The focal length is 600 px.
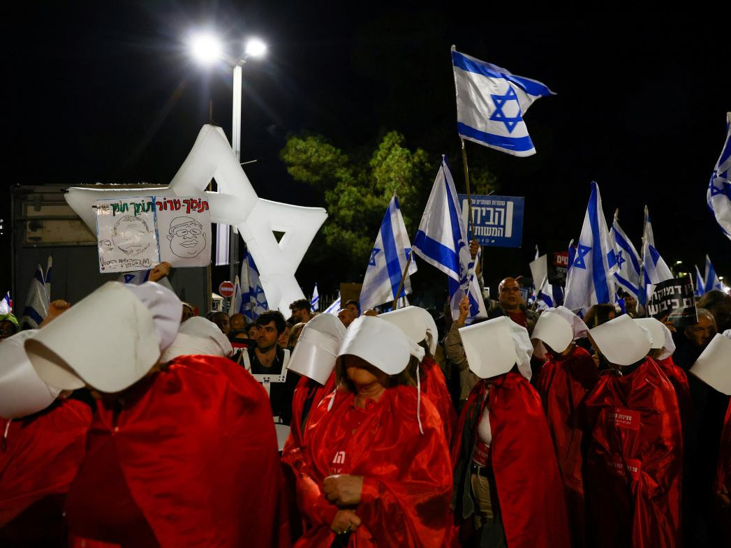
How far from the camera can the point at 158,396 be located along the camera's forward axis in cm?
240

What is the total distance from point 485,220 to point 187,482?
8.78 metres

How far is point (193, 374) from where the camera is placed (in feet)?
8.26

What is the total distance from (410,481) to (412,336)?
88.8 inches

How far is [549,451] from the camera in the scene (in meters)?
4.07

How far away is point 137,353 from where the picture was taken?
2.14 meters

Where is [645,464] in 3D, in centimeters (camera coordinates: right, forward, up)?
(203, 428, -138)

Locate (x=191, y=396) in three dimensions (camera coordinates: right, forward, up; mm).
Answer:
(-706, 2450, -497)

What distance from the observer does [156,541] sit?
2401 millimetres

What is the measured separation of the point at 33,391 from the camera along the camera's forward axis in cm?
311

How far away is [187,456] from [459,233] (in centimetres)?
546

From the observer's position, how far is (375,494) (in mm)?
2802

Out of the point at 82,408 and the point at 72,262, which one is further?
the point at 72,262

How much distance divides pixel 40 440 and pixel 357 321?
73.5 inches

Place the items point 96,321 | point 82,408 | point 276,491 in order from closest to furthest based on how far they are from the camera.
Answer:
point 96,321
point 276,491
point 82,408

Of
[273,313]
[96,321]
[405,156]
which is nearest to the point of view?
[96,321]

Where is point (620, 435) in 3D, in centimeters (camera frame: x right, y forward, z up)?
(191, 443, -121)

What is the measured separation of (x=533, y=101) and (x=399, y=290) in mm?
3228

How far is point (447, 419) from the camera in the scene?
16.0 ft

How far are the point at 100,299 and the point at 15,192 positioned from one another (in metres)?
10.7

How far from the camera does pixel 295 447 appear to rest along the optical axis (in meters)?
3.57

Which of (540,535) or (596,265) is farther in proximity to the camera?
(596,265)

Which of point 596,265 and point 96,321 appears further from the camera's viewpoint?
point 596,265
